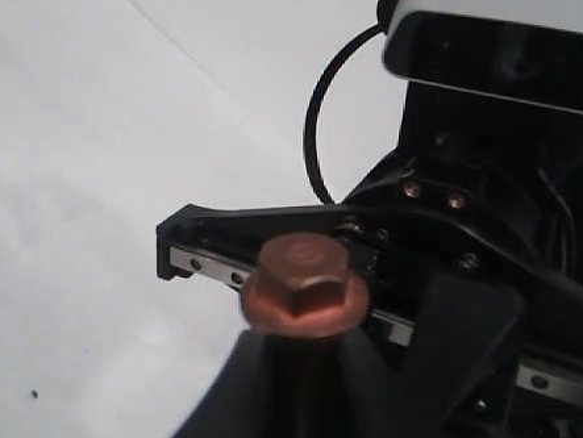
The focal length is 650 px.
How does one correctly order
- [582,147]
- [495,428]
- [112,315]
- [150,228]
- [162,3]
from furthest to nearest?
[162,3] > [150,228] > [112,315] > [582,147] > [495,428]

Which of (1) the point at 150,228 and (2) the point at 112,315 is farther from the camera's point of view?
(1) the point at 150,228

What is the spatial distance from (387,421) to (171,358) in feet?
1.078

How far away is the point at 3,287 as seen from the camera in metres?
0.353

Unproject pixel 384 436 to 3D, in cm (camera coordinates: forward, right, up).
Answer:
(8.1, 1.2, -2.7)

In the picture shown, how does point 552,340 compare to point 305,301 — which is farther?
point 552,340

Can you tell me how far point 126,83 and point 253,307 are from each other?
537mm

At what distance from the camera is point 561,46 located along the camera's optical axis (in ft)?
0.486

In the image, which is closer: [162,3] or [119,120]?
[119,120]

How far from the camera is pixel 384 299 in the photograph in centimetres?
17.3

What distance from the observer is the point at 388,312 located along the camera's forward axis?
0.171 meters

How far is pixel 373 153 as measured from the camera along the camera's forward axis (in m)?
0.724

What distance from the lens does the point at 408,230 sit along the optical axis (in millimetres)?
170

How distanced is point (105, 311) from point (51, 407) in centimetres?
7.5

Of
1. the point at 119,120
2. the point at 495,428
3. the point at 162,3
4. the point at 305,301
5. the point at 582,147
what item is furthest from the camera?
the point at 162,3

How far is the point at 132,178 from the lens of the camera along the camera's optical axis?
1.635 ft

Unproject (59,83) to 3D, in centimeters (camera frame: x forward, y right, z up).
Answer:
(52.2, -18.6, 10.9)

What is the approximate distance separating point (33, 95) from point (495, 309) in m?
0.429

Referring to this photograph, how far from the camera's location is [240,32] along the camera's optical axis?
0.712m

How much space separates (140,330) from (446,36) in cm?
29.2

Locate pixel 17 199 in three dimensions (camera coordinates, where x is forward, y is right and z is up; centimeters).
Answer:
(40.5, -17.0, 1.2)

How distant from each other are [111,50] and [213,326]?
1.035 feet

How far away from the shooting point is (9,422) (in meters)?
0.305
